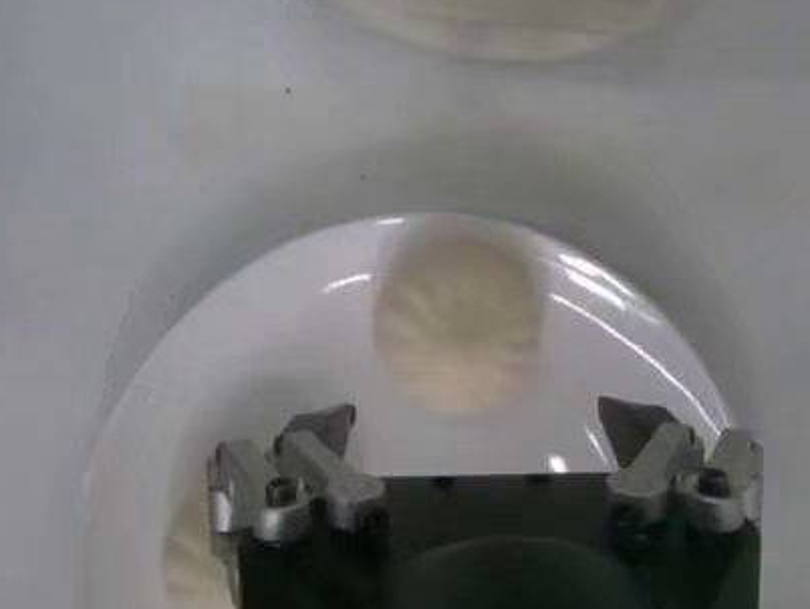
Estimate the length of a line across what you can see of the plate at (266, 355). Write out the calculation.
Actual size ≈ 27.2 cm
Edge pixels: (86, 487), (642, 295)
Size in the image = sqrt((642 - 86)^2 + (487 - 295)^2) = 588 px
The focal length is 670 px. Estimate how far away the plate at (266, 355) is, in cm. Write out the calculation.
Depth = focal length * actual size / size in the image = 670 * 27.2 / 588 = 31.0 cm
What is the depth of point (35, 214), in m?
0.330
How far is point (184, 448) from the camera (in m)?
0.312
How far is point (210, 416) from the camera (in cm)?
31.6
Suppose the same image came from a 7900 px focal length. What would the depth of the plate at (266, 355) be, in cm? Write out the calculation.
Depth = focal length * actual size / size in the image = 7900 * 27.2 / 588 = 365.4 cm
